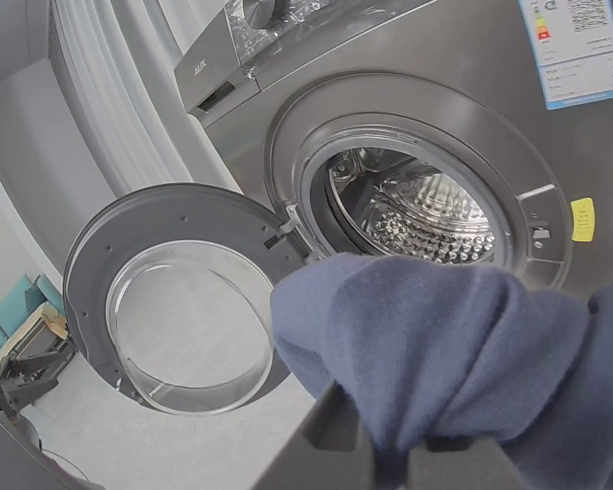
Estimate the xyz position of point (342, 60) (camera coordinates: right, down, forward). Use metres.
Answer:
(0.028, -0.179, 0.247)

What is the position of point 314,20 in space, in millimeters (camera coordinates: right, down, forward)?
(-3, -212, 229)

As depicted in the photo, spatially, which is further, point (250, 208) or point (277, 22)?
point (250, 208)

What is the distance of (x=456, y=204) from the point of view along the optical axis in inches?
23.53

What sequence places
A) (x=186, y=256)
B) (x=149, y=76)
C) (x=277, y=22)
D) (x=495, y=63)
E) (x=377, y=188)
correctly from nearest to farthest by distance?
(x=495, y=63)
(x=277, y=22)
(x=186, y=256)
(x=377, y=188)
(x=149, y=76)

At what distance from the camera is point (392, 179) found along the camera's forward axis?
2.286 ft

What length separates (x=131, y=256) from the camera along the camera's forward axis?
1.469 ft

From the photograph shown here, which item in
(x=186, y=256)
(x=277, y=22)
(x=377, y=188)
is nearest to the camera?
(x=277, y=22)

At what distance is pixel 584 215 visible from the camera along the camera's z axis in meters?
0.193

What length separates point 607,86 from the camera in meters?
0.115

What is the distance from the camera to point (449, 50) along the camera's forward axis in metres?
0.179

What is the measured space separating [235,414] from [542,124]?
1093 millimetres

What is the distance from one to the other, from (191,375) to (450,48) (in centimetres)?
64.9

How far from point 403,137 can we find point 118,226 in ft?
1.399

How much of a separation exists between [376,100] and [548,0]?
185mm

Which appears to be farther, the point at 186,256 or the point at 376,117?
the point at 186,256

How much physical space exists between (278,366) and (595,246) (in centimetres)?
54.8

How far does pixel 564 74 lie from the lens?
13.3 cm

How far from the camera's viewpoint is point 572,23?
105 millimetres

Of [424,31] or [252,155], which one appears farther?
[252,155]

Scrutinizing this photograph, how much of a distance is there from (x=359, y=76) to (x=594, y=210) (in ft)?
0.890

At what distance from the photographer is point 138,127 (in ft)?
4.444

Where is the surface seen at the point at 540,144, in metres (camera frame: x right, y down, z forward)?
(0.196, -0.080, 0.184)
